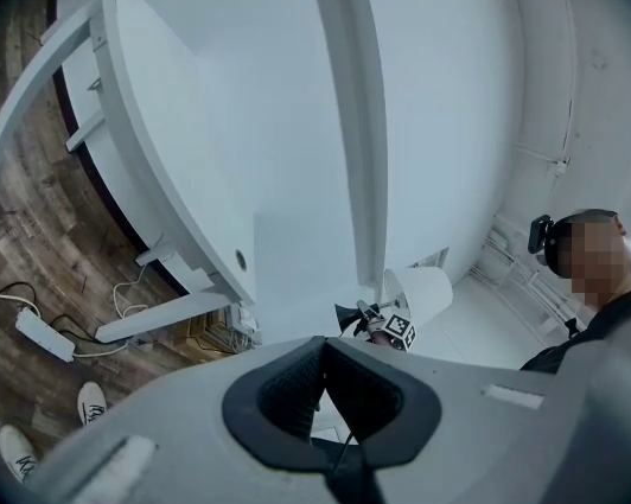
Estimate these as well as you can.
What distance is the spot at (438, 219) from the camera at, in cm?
~114.0 centimetres

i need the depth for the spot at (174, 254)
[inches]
~34.4 inches

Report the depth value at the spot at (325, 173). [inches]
~34.3 inches

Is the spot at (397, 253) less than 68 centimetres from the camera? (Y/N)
N

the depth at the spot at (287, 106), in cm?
~64.1 centimetres

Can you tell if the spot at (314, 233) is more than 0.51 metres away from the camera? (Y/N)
Y

